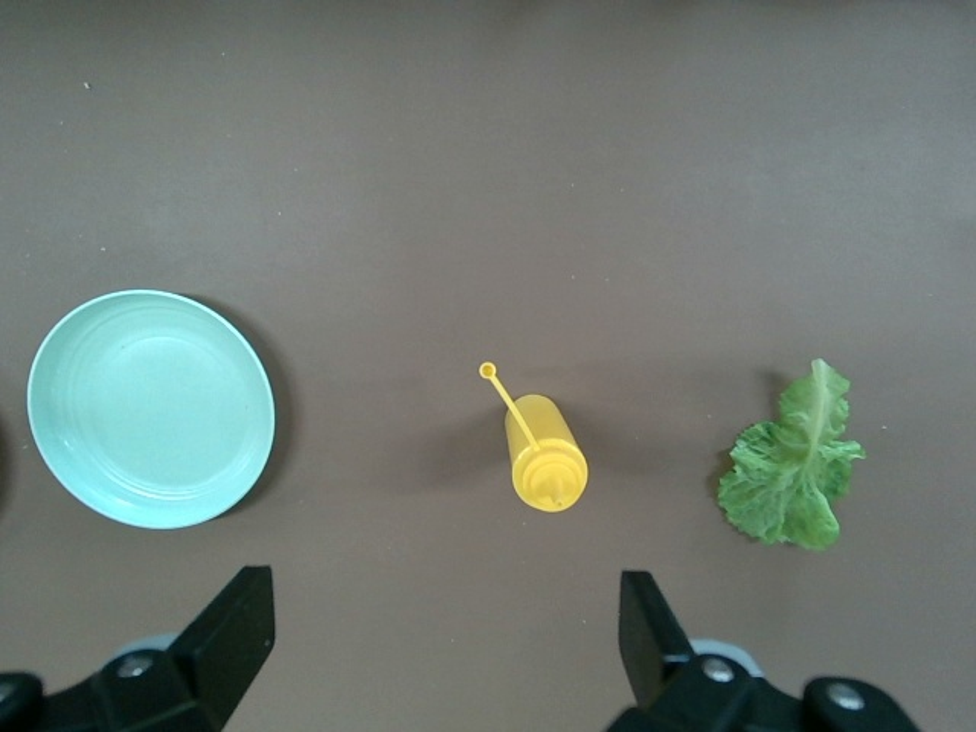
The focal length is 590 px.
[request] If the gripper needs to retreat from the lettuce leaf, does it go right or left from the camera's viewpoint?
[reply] left
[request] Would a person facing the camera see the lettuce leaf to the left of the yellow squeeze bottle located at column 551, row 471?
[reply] yes
